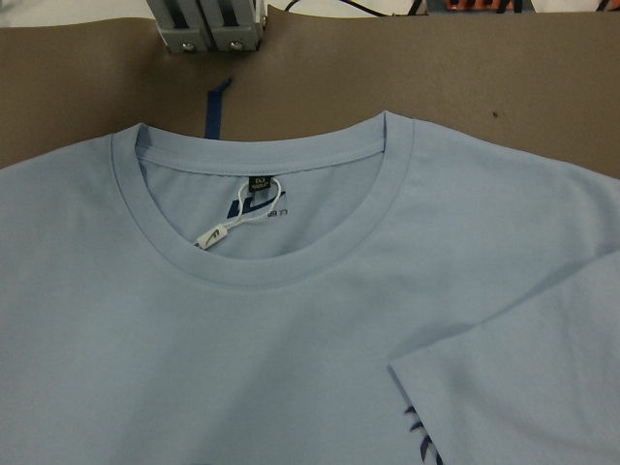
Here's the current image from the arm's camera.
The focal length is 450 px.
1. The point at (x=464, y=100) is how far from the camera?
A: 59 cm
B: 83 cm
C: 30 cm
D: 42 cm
C
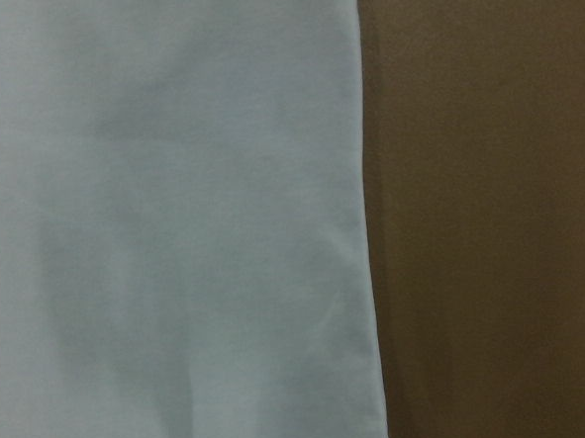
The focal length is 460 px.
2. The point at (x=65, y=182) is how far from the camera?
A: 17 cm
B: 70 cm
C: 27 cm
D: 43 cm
A
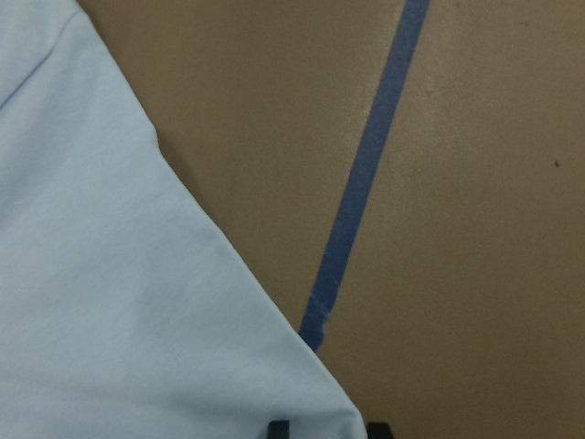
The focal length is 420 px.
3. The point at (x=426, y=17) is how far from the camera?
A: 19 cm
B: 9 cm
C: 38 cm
A
